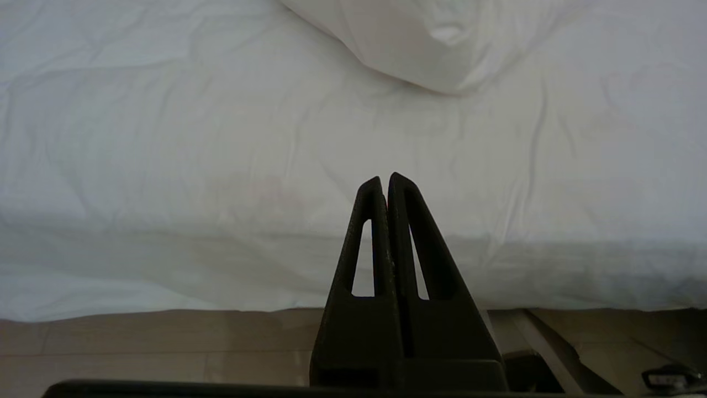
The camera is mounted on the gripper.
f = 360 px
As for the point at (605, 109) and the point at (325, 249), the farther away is the point at (605, 109).
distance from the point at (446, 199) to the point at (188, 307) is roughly 407 mm
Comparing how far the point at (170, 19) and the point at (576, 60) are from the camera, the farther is the point at (576, 60).
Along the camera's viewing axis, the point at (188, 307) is 540 mm out.
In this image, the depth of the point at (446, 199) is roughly 419 mm.
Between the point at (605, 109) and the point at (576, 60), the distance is 94 mm.
